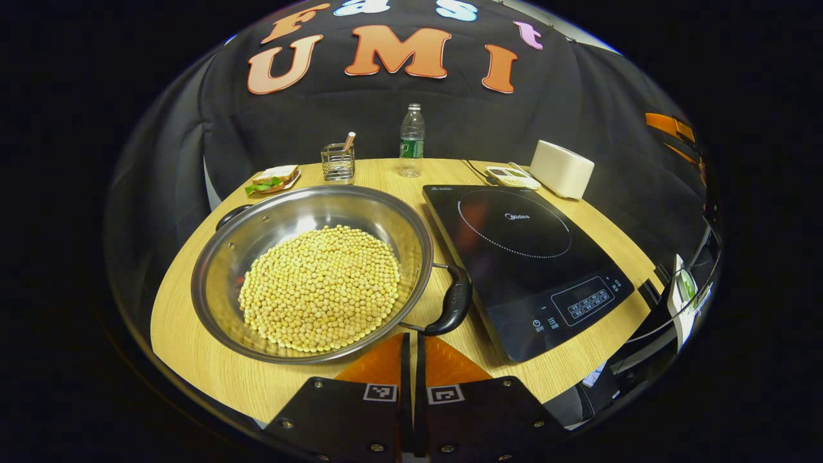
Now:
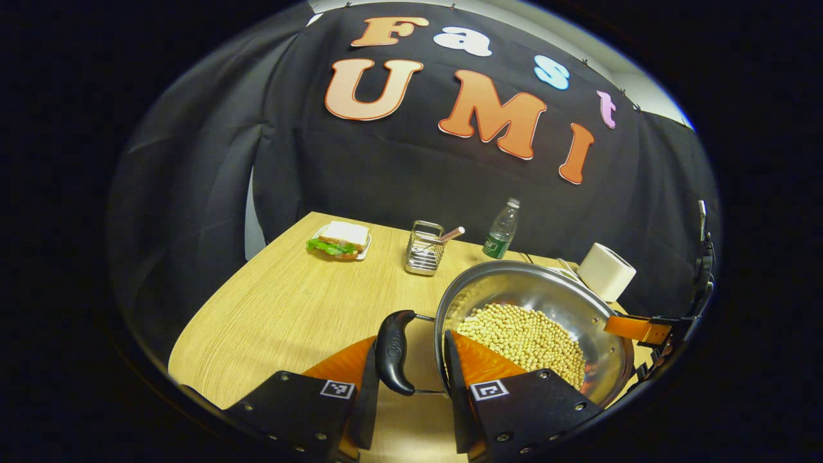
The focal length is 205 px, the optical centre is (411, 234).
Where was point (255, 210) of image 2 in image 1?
[214, 190]
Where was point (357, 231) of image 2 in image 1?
[285, 169]
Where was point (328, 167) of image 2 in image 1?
[265, 134]
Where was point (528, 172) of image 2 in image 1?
[446, 88]
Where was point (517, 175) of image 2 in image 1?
[435, 92]
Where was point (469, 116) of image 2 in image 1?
[371, 57]
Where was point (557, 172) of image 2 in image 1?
[480, 84]
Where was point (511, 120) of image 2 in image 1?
[415, 51]
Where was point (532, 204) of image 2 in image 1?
[461, 115]
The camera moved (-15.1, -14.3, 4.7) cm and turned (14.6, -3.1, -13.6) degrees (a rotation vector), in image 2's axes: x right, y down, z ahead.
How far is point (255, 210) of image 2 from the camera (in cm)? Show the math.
Same point in image 1: (214, 190)
Lens distortion: too large to triangulate
Depth ~ 66.7 cm
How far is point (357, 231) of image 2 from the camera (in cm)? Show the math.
Same point in image 1: (285, 169)
Lens distortion: too large to triangulate
Depth ~ 49.6 cm
